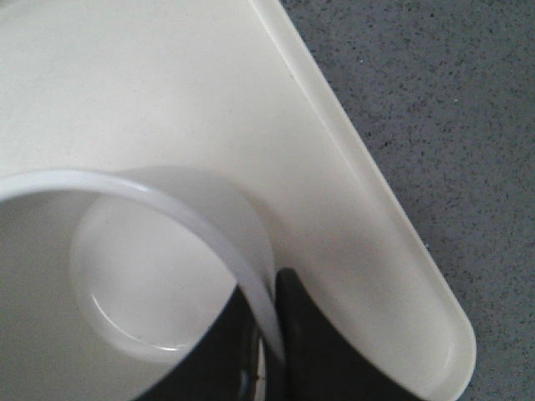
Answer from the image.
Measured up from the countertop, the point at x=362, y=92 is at 0.0 inches.
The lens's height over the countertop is 8.6 inches.
